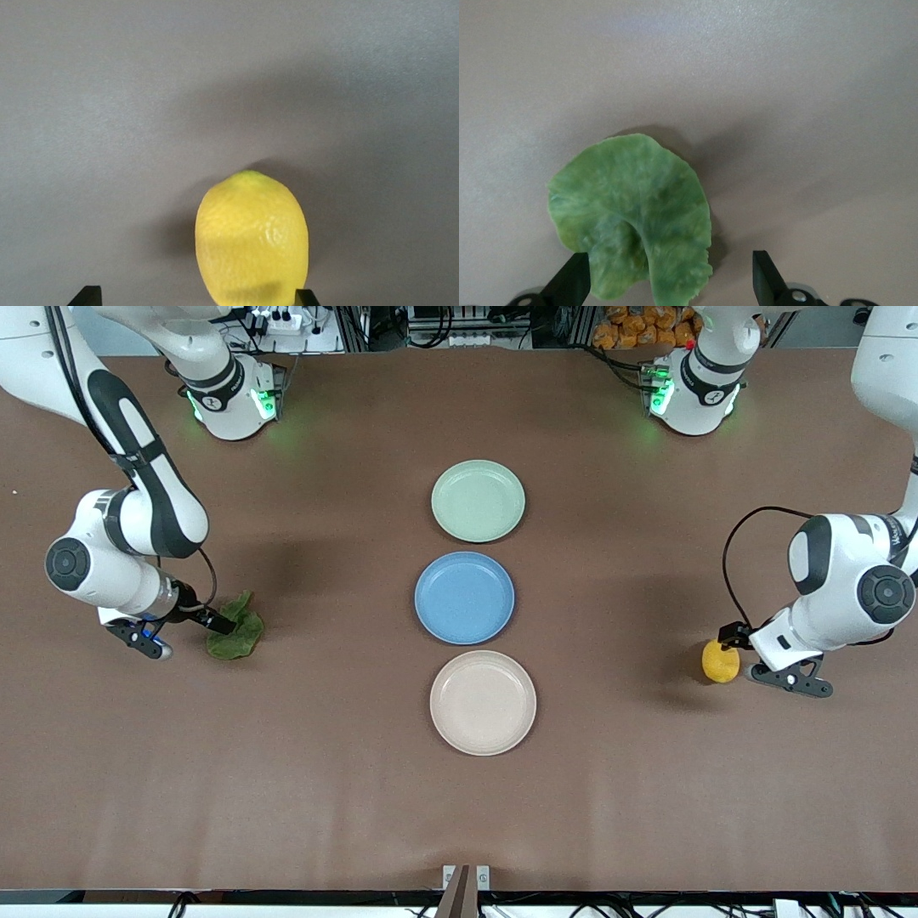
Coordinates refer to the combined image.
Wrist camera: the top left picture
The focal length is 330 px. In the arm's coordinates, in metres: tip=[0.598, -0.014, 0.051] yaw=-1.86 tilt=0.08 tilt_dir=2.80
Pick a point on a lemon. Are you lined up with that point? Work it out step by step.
Lemon: pixel (252, 245)
Going straight down, the gripper lands at: (203, 259)
Offset right in the picture ≈ 0.027 m
Offset up in the picture ≈ 0.032 m
Picture right, in the arm's axes = (cos(yaw), sin(yaw)) = (cos(-1.86), sin(-1.86)) = (-0.285, -0.958)
Picture up, in the arm's axes = (-sin(yaw), cos(yaw)) = (0.958, -0.285)
Move = offset right · picture right + offset up · picture up = 0.027 · (-0.285, -0.958) + 0.032 · (0.958, -0.285) = (0.023, -0.035) m
Goal = tip + move = (0.598, -0.014) + (0.023, -0.035) = (0.621, -0.049) m
Length of the move = √(0.023² + (-0.035)²) = 0.042 m
Lined up (within 0.02 m)? 0.042 ≥ 0.02, so no
